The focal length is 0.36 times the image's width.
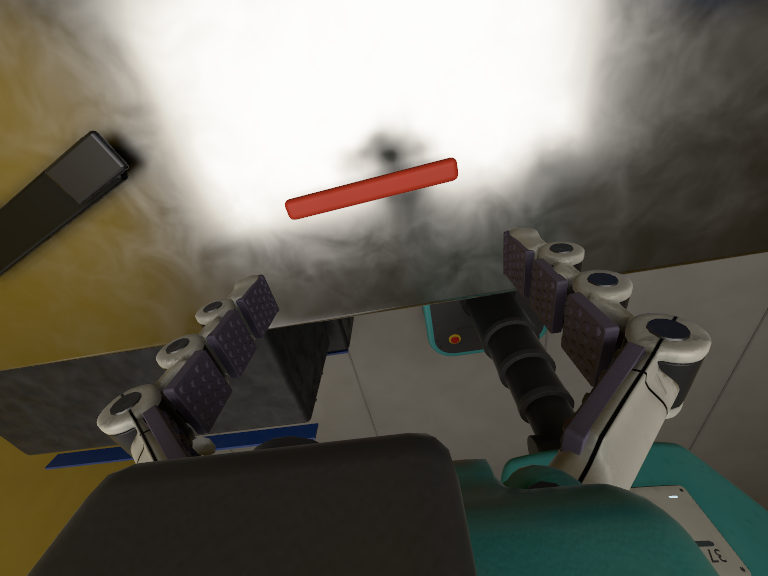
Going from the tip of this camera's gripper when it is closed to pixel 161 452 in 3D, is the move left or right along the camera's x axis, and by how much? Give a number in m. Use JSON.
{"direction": "left", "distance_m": 0.052}

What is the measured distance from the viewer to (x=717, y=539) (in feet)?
1.28

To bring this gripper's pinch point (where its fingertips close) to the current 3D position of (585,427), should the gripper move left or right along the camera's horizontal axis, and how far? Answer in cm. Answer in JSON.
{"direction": "right", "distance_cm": 3.9}

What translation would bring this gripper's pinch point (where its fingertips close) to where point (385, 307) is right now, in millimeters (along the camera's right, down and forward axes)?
(3, 33, 240)

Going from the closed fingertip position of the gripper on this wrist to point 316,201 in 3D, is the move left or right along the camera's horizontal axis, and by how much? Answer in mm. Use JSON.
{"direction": "left", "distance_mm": 68}

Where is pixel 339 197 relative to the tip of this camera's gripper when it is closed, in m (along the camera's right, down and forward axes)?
(-0.044, -0.084, 0.155)

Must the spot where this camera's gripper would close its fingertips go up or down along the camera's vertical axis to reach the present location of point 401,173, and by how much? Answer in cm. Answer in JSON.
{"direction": "up", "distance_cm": 10.4}

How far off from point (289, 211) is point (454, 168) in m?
0.17

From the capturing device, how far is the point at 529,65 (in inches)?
10.19

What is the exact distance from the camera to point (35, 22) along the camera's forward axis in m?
0.25

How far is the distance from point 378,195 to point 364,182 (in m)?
0.02

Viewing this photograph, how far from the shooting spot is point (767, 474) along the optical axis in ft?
7.00

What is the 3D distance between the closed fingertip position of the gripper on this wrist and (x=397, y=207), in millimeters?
191

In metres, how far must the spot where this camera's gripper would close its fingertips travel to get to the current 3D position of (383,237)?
0.20

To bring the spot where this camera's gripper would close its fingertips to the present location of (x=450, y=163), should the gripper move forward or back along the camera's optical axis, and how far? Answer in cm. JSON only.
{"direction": "forward", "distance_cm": 13.8}

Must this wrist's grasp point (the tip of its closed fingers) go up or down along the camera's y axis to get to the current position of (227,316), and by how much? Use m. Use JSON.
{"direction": "down", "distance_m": 0.019}

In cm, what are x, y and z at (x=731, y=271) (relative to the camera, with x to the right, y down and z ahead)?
(151.2, -7.2, 130.9)

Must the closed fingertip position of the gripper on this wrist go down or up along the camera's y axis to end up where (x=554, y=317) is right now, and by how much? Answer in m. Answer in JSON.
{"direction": "down", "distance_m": 0.018}

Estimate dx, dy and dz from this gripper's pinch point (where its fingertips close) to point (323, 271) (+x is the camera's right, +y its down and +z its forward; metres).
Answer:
(-0.072, -0.012, 0.213)

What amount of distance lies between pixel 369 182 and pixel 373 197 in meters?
0.01
